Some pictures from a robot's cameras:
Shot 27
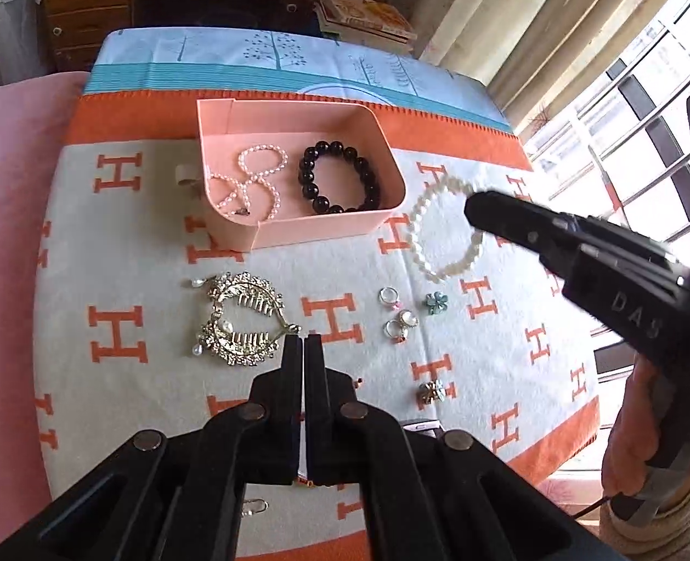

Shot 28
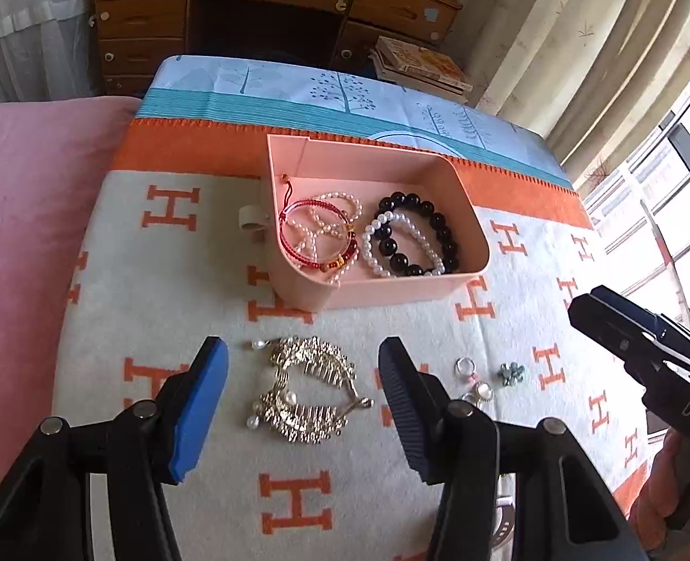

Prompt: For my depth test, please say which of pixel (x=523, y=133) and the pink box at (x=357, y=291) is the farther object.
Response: pixel (x=523, y=133)

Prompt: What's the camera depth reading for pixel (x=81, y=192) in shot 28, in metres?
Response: about 0.35 meters

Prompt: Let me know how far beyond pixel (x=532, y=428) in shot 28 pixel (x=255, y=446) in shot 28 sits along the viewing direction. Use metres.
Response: about 0.12 meters

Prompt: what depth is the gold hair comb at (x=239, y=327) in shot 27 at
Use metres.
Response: about 0.25 meters

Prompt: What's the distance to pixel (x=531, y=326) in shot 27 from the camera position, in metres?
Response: about 0.38 meters

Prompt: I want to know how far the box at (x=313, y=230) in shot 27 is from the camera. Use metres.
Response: about 0.27 meters

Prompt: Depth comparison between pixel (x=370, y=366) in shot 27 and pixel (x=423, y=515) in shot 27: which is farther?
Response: pixel (x=370, y=366) in shot 27

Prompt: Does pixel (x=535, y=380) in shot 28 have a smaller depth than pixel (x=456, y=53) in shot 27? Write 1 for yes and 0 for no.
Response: 1

